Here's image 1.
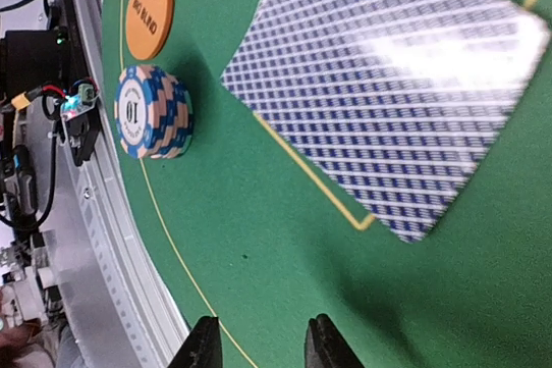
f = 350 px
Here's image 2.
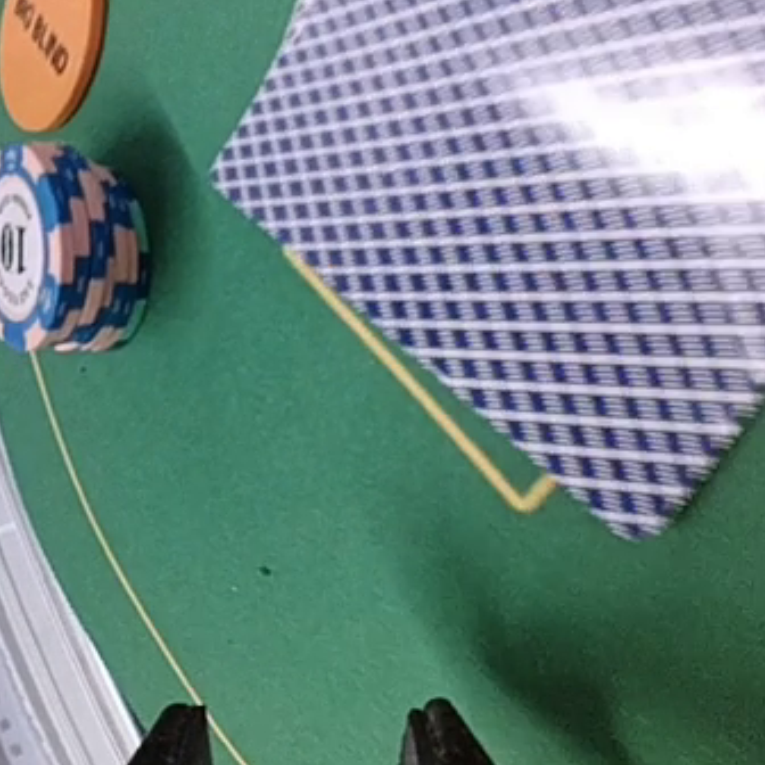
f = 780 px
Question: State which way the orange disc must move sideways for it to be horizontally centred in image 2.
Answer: right

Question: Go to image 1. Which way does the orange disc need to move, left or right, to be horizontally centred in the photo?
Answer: right

